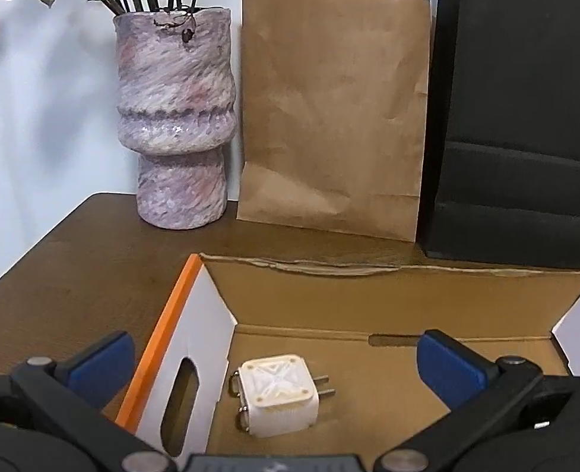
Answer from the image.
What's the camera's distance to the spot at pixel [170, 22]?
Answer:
0.374 metres
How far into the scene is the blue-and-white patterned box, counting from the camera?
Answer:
no blue-and-white patterned box visible
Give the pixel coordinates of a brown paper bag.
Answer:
[331, 113]
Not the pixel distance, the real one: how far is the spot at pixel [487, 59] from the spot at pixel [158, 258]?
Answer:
0.386 metres
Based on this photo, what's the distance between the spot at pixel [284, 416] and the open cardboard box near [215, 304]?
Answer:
0.103 metres
